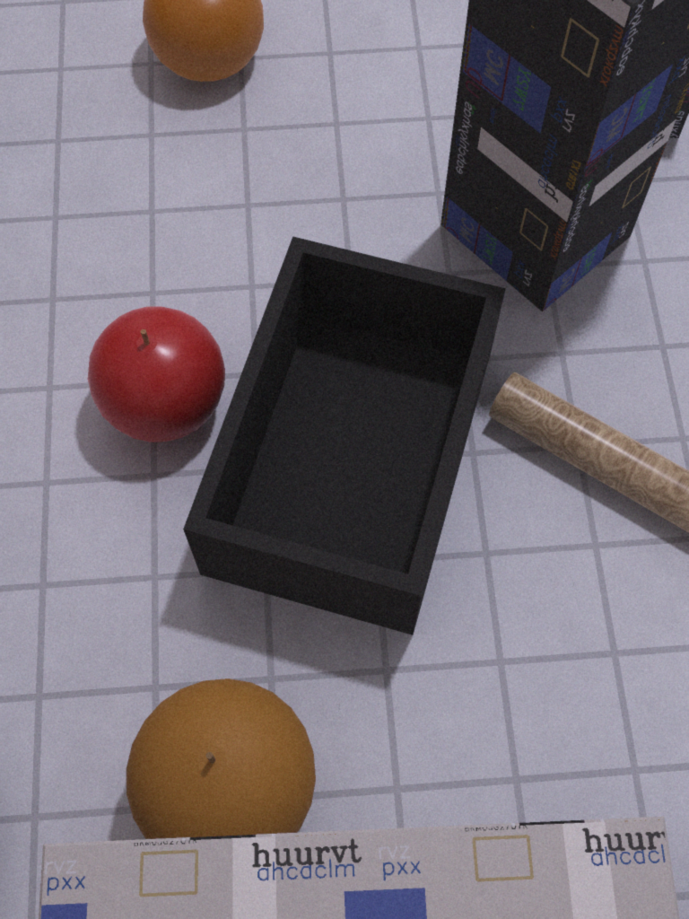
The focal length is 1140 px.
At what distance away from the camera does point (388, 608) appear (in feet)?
1.617

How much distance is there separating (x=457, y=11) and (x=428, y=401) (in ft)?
0.862

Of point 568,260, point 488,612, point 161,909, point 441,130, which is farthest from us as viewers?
point 441,130

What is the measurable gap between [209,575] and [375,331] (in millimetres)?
151

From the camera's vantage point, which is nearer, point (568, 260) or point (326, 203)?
point (568, 260)

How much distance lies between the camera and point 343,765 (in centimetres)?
49.6

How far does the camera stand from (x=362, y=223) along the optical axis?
0.613 m

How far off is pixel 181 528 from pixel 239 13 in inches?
11.02

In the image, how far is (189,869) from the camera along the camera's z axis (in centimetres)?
29.1

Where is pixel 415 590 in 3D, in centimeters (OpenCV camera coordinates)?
(2.9, 5.4, 46.5)

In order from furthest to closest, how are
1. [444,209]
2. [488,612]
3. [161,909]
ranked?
[444,209] > [488,612] > [161,909]

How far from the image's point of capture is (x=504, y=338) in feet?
1.915

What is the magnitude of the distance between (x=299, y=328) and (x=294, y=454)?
66mm

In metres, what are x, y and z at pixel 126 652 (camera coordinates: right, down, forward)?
(-0.099, 0.088, 0.517)

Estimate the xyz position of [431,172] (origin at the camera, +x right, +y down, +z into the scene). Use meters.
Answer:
(0.048, -0.158, 0.627)

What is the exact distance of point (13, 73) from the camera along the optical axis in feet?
2.153

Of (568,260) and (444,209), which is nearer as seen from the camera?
(568,260)

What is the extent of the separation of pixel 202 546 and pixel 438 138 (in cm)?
28.5

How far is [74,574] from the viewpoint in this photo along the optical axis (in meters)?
0.532

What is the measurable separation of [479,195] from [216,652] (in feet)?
0.839

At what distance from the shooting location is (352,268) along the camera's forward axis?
20.98 inches

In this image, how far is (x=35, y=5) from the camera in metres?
0.677
